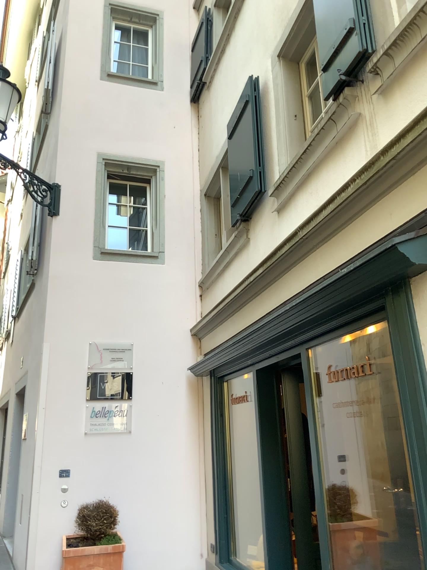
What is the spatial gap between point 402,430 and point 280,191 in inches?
80.3

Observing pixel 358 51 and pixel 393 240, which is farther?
pixel 358 51

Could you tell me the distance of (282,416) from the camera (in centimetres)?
412

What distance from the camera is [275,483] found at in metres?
3.99

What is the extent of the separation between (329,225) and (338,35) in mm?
1060

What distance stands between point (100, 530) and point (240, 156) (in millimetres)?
3660

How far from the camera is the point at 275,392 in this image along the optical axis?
4.16m

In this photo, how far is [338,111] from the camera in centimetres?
281

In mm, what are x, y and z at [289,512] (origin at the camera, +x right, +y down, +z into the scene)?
(618, 1890, 3924)

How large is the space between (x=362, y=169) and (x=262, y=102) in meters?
1.99

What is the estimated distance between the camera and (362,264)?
220 centimetres

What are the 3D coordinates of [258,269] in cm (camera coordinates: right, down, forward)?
(34, -11, 369)

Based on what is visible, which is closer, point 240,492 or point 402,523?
point 402,523

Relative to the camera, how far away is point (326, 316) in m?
2.80

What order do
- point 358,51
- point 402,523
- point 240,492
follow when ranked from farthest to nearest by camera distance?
point 240,492 > point 358,51 > point 402,523

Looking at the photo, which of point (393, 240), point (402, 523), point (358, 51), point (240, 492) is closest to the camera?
point (393, 240)

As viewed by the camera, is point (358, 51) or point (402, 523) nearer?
point (402, 523)

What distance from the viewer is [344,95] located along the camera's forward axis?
2.75m

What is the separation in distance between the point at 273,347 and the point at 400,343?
1.45m

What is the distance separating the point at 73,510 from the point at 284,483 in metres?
2.12

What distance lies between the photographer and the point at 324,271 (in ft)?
9.49

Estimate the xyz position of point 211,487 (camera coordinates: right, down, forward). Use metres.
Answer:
(-0.03, 2.12, 4.92)

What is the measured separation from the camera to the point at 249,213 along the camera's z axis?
416 centimetres
